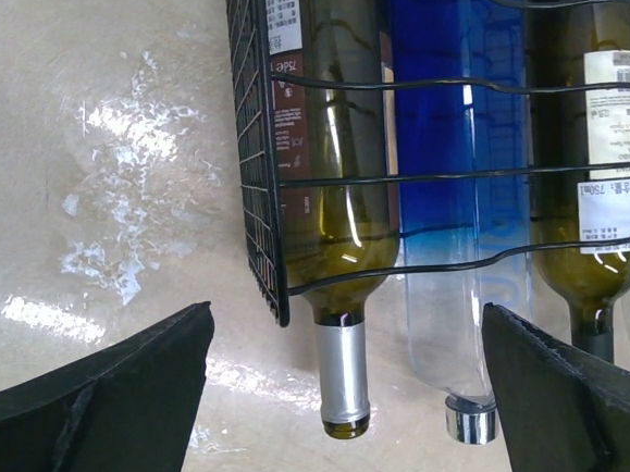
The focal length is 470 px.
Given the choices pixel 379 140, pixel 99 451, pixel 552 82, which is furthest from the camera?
pixel 552 82

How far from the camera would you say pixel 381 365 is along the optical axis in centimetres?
33.5

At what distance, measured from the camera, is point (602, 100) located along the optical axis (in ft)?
0.865

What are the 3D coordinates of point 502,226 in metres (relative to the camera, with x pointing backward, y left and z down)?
(-0.260, -0.108, -0.005)

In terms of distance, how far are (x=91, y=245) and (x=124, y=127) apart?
7.0 cm

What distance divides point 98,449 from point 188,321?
45mm

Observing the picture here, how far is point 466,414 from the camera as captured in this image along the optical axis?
282mm

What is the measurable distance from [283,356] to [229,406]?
0.047m

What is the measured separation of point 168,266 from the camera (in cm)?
29.3

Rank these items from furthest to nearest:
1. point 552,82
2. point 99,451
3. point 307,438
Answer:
1. point 307,438
2. point 552,82
3. point 99,451

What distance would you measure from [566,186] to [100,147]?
281mm

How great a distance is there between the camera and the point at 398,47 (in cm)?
26.2

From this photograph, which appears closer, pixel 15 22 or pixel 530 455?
pixel 530 455

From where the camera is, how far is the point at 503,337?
12.2 centimetres

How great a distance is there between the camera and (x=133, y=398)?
10.0 centimetres

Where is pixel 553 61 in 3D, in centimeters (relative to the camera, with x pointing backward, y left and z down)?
(-28.2, -15.2, -11.2)

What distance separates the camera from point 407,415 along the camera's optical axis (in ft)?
1.133

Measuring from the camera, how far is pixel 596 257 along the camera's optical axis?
279 mm

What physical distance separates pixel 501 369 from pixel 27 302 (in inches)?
10.26

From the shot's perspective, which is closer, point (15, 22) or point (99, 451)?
point (99, 451)

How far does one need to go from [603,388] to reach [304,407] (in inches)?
10.63

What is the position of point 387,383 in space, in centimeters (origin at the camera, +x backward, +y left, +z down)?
(-33.8, -5.4, 10.8)

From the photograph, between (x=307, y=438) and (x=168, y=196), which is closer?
(x=168, y=196)
